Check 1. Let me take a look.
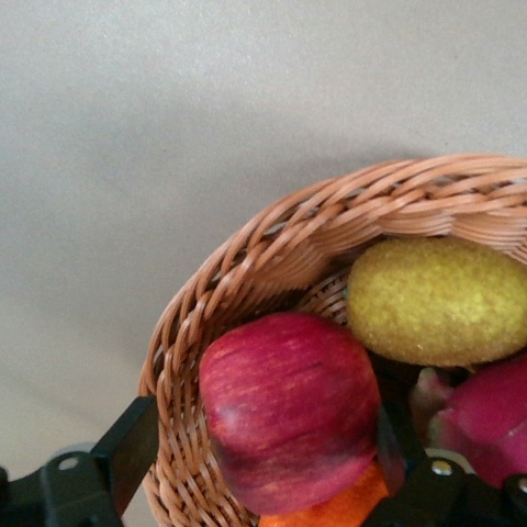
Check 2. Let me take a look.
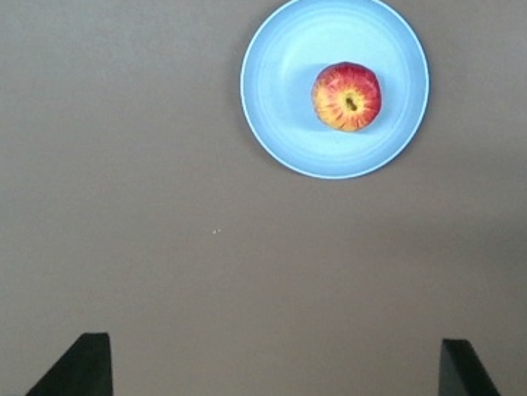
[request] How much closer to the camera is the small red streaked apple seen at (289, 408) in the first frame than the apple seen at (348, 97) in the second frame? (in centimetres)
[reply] 41.7 cm
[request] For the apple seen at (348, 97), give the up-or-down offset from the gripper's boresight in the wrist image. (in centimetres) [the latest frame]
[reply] up by 9.0 cm
